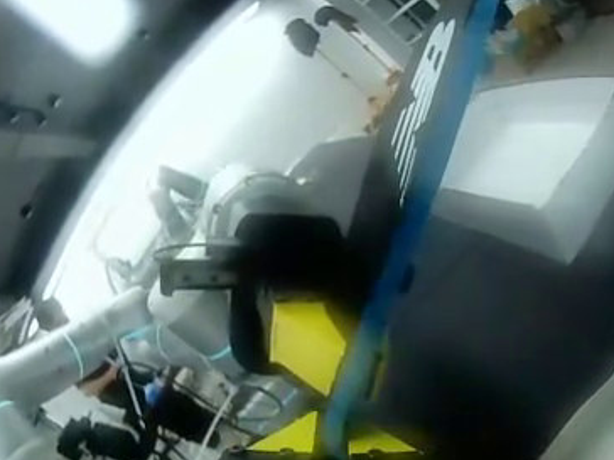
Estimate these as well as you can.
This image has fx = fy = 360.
the point at (483, 106) z-depth:
67.2 centimeters
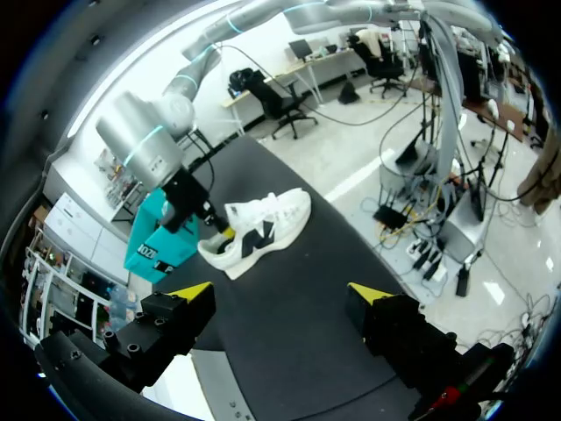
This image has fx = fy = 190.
the point at (263, 95) z-depth:
185.6 centimeters
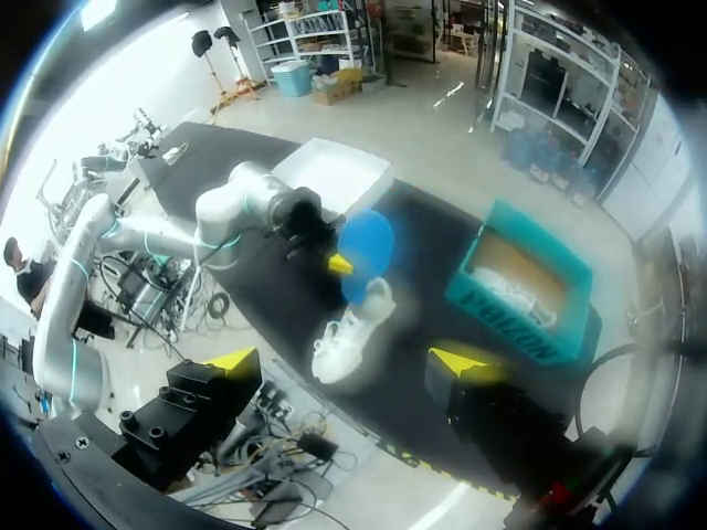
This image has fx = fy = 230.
the point at (200, 171) z-depth:
109.7 centimeters
